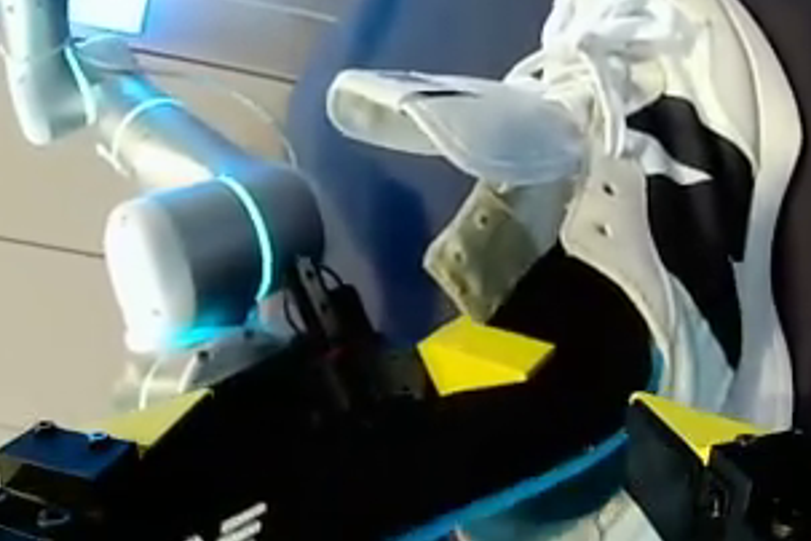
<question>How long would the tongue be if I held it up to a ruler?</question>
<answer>0.082 m.</answer>
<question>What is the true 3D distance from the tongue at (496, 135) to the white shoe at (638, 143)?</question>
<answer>0.058 m.</answer>
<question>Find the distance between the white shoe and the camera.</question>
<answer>0.180 m.</answer>
